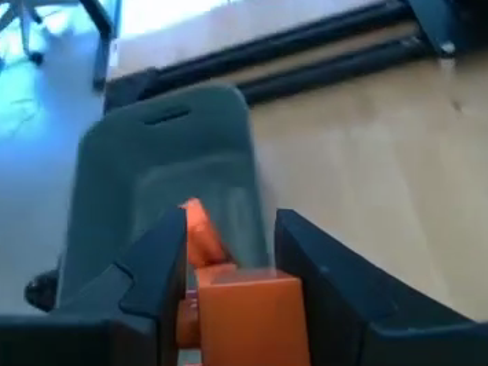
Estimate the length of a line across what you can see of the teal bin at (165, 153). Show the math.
Physical span: about 16.2 cm
Edge pixels: (71, 206), (257, 171)
Apparent span = sqrt((257 - 71)^2 + (206 - 171)^2) = 189 px
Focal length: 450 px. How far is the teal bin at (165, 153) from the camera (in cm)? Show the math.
Distance = focal length * physical span / apparent span = 450 * 16.2 / 189 = 38.6 cm
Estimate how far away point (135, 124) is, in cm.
39.8
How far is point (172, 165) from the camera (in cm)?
43.2
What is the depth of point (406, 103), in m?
0.39
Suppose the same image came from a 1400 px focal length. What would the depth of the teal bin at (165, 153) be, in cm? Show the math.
Distance = focal length * physical span / apparent span = 1400 * 16.2 / 189 = 120.0 cm
